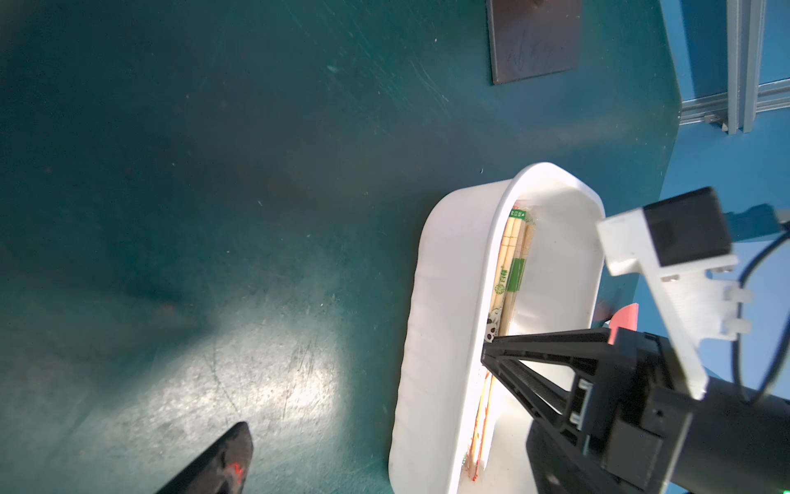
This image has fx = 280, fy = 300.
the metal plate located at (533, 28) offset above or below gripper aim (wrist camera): up: 14.1 centimeters
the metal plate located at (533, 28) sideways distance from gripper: right: 11.0 centimeters
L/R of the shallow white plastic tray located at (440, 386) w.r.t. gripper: right
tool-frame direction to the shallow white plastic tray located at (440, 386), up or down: down
